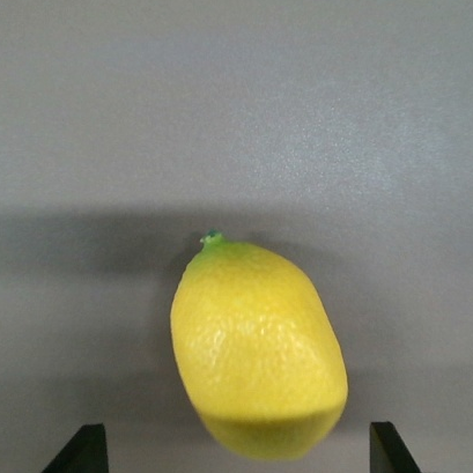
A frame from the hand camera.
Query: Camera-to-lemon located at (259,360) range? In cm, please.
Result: 15.1
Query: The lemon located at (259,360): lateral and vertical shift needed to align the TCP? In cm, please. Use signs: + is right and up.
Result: (0.8, 2.9)
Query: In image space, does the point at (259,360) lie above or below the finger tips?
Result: above
